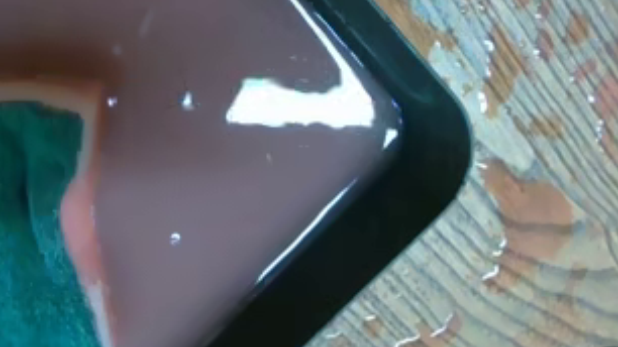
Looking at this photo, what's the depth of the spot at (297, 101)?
21.9 cm
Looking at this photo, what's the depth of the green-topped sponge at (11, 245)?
18.1 cm
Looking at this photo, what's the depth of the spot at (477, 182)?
25.5 cm
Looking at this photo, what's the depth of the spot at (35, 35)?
19.0 cm
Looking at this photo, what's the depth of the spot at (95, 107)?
19.8 cm
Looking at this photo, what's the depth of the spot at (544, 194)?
26.6 cm
